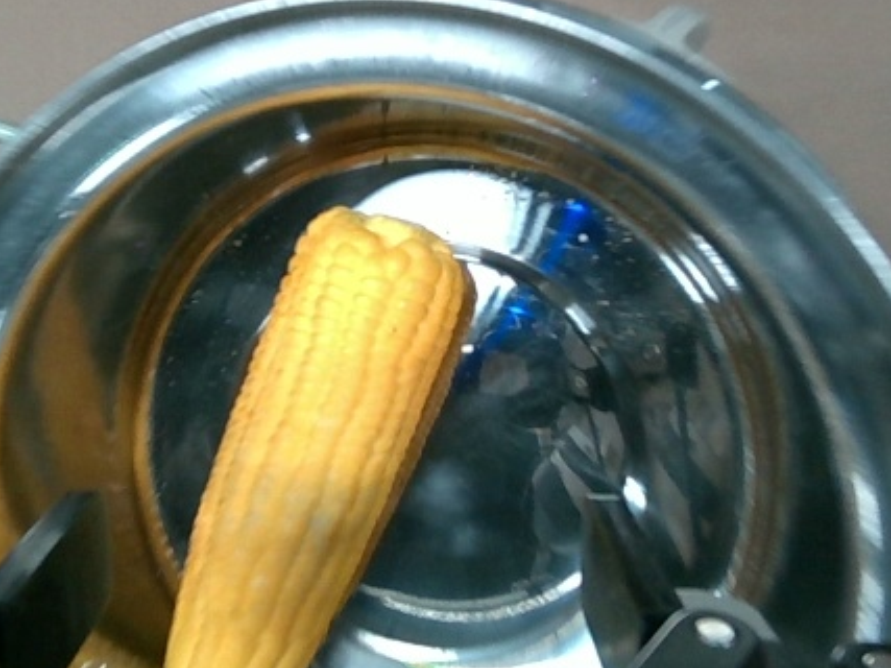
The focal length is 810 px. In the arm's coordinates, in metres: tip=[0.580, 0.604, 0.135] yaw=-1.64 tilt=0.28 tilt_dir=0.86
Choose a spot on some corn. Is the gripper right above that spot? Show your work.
Corn: at (330, 431)
Where the gripper would land: (388, 477)
Offset right in the picture ≈ -0.012 m
Offset up in the picture ≈ 0.012 m
Picture right, in the arm's axes = (cos(yaw), sin(yaw)) = (cos(-1.64), sin(-1.64)) = (-0.069, -0.998)
Picture up, in the arm's axes = (-sin(yaw), cos(yaw)) = (0.998, -0.069)
Move = offset right × picture right + offset up × picture up = -0.012 × (-0.069, -0.998) + 0.012 × (0.998, -0.069) = (0.013, 0.011) m
New position = tip + move = (0.580, 0.604) + (0.013, 0.011) = (0.593, 0.615) m
Distance to move = √(0.013² + 0.011²) = 0.017 m
Lined up (within 0.02 m)? 0.017 < 0.02, so yes
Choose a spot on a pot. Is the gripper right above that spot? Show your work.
Pot: at (422, 19)
Where the gripper would land: (388, 477)
Offset right in the picture ≈ 0.016 m
Offset up in the picture ≈ 0.101 m
Picture right, in the arm's axes = (cos(yaw), sin(yaw)) = (cos(-1.64), sin(-1.64)) = (-0.069, -0.998)
Picture up, in the arm's axes = (-sin(yaw), cos(yaw)) = (0.998, -0.069)
Move = offset right × picture right + offset up × picture up = 0.016 × (-0.069, -0.998) + 0.101 × (0.998, -0.069) = (0.100, -0.023) m
New position = tip + move = (0.580, 0.604) + (0.100, -0.023) = (0.680, 0.581) m
Distance to move = √(0.100² + (-0.023)²) = 0.103 m
Lined up (within 0.02 m)? 0.103 ≥ 0.02, so no
